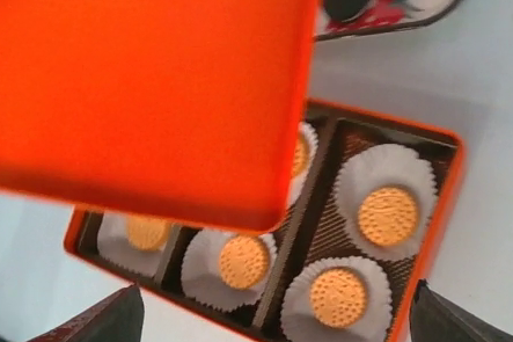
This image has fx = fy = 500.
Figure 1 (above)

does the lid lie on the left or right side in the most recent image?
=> left
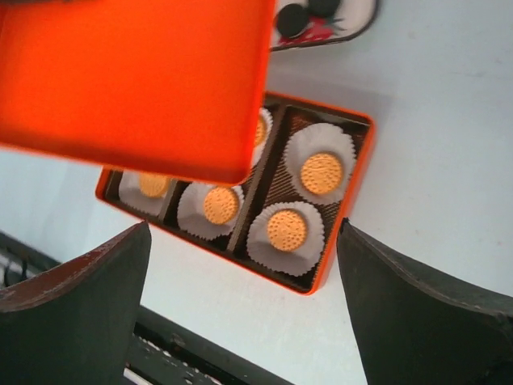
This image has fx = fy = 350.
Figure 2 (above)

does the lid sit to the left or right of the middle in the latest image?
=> left
